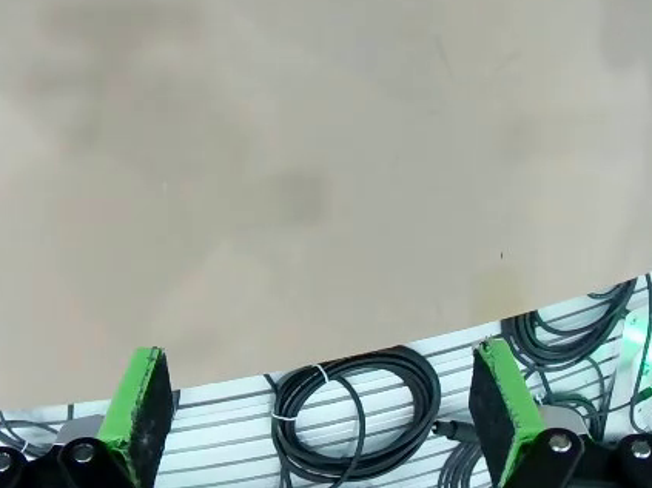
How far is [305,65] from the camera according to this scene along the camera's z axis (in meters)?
0.300

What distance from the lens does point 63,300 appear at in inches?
12.77

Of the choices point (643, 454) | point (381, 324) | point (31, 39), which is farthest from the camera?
point (381, 324)

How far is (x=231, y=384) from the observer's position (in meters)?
0.540

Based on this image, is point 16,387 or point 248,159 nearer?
point 248,159

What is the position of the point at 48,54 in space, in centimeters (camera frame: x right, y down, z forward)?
(-15.4, -10.3, 26.9)

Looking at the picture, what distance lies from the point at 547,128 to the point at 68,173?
302 mm

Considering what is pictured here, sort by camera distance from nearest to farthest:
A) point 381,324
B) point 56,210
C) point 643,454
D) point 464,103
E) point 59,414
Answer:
1. point 643,454
2. point 56,210
3. point 464,103
4. point 381,324
5. point 59,414

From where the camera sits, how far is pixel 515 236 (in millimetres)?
368

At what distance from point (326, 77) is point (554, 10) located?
6.18 inches

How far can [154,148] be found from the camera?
0.989ft

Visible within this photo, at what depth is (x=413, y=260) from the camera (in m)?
0.359

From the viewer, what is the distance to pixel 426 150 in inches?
13.09

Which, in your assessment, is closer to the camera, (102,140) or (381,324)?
(102,140)

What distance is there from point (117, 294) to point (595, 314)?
1.711ft

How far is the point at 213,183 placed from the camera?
316 millimetres

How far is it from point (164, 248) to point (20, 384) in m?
0.151

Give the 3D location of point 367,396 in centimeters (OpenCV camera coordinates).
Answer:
(4.5, 16.2, 57.4)

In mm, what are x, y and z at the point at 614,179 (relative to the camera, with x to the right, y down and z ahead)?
(211, -44, 368)

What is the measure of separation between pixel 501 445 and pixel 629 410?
0.679m

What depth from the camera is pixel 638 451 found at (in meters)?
0.090

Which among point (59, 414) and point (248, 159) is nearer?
point (248, 159)

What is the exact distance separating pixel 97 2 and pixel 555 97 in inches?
11.29
